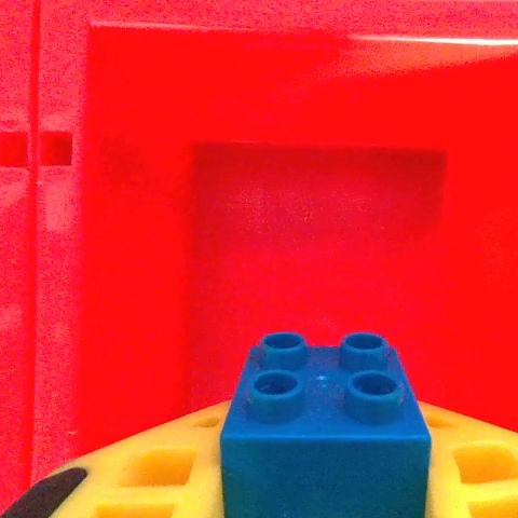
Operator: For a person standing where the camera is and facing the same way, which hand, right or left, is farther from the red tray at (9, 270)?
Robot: right
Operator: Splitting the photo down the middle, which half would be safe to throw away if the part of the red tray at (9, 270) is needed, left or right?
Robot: right
